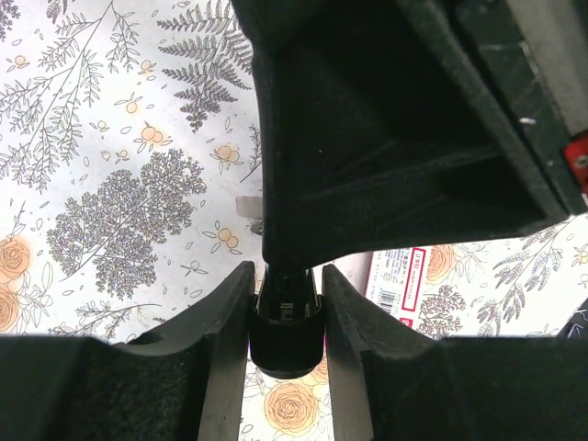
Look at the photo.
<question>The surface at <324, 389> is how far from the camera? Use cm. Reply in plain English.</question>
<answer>In camera coordinates, the surface at <324, 389> has a depth of 25.8 centimeters.</answer>
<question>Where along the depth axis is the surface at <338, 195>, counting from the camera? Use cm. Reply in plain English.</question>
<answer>The estimated depth of the surface at <338, 195> from the camera is 8.9 centimeters.</answer>
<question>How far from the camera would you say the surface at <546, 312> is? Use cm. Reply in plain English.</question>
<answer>The camera sees the surface at <546, 312> at a depth of 25.2 centimeters.</answer>
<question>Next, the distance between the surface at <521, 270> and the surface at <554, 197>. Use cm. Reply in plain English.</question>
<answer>The real-world distance between the surface at <521, 270> and the surface at <554, 197> is approximately 22.6 centimeters.</answer>
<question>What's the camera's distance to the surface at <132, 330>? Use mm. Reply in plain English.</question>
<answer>From the lens, the surface at <132, 330> is about 264 millimeters away.</answer>
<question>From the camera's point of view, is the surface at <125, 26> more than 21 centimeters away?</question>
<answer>yes</answer>
